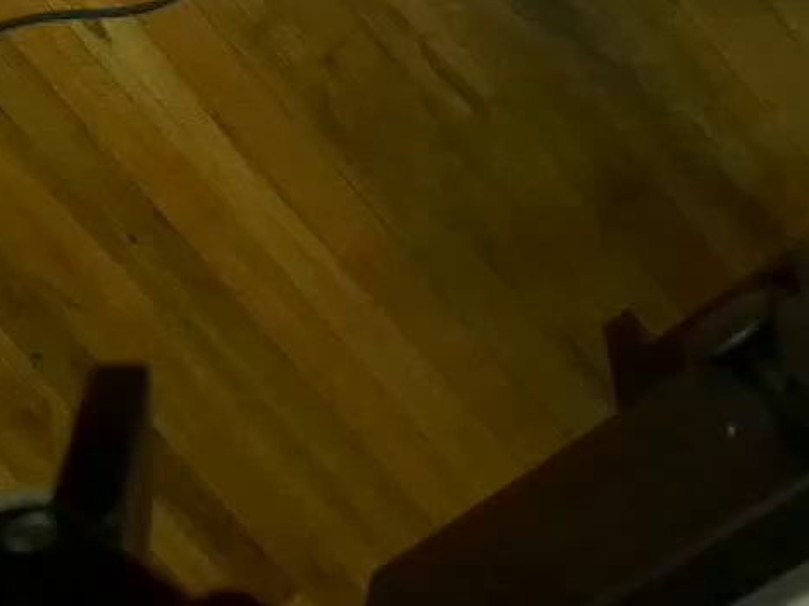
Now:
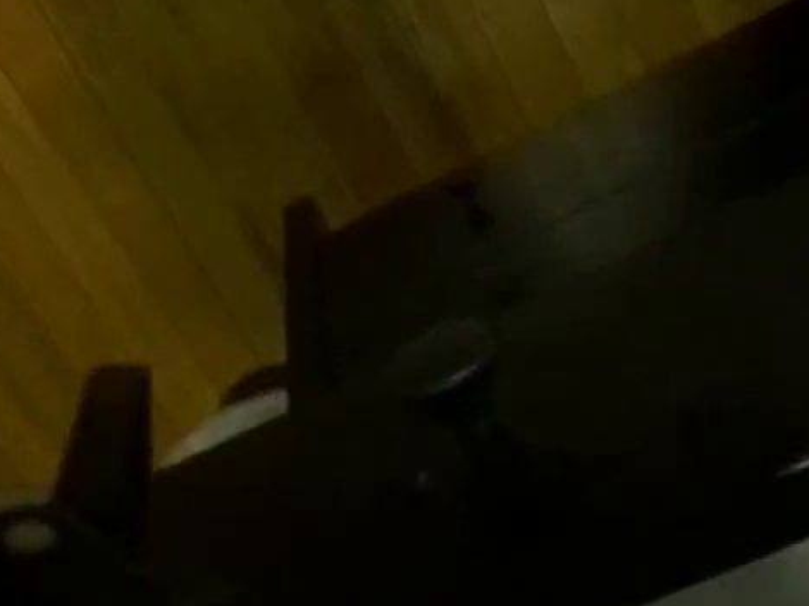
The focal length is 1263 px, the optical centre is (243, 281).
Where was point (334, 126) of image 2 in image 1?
[639, 238]
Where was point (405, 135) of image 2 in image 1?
[713, 235]
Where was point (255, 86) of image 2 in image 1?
[554, 213]
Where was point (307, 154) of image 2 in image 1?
[616, 269]
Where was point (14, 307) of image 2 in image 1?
[356, 455]
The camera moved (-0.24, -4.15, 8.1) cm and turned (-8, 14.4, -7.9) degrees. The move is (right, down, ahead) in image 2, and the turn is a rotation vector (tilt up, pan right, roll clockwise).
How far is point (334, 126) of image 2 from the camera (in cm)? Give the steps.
Match in image 1: (639, 238)
Lens distortion: small
With the camera's turn undone = (639, 238) rotated by (8, -14.4, 7.9) degrees = (326, 97)
Parallax in y = 97 - 126 = -29 px
Pixels from centre = 97 - 281 = -184 px
Depth = (focal length * move down - pixels from centre * move ahead) / parallax = (1263 * (-4.15) - (-184) * 8.1) / (-29) = (-5241.45 - (-1490.4)) / (-29) = -3751.05 / (-29) = 129.3 cm
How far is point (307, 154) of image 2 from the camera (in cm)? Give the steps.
Match in image 1: (616, 269)
Lens distortion: small
With the camera's turn undone = (616, 269) rotated by (8, -14.4, 7.9) degrees = (301, 124)
Parallax in y = 124 - 154 = -30 px
Pixels from centre = 124 - 281 = -157 px
Depth = (focal length * move down - pixels from centre * move ahead) / parallax = (1263 * (-4.15) - (-157) * 8.1) / (-30) = (-5241.45 - (-1271.7)) / (-30) = -3969.75 / (-30) = 132.3 cm
